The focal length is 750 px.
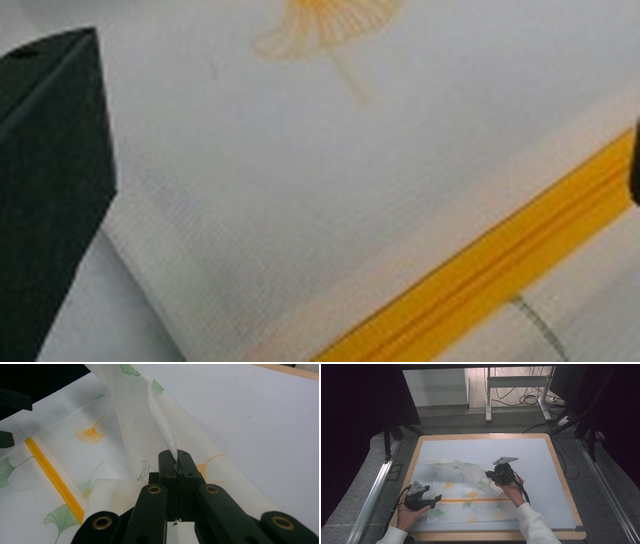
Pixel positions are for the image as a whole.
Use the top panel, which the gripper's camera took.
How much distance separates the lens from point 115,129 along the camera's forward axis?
15.3cm

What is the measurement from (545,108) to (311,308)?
0.07m

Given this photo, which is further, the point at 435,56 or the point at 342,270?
the point at 435,56

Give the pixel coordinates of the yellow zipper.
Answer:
[555,236]

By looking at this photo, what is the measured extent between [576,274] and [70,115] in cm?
9.9

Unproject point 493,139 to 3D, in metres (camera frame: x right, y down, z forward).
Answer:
(0.036, -0.009, 0.156)

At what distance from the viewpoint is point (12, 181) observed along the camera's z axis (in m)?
0.08

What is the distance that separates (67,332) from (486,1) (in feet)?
0.38

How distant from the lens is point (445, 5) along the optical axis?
172 mm

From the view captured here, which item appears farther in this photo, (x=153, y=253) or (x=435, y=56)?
(x=435, y=56)

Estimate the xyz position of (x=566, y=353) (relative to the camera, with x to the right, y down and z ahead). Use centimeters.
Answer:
(4.4, 3.0, 13.7)

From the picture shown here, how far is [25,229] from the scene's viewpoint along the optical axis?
80 millimetres

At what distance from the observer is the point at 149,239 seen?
0.14 metres

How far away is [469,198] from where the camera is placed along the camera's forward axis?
15.0 cm

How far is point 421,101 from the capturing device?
16.0cm

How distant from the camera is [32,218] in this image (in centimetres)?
8.2

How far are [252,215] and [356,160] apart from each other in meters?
0.02

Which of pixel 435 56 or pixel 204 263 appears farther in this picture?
pixel 435 56
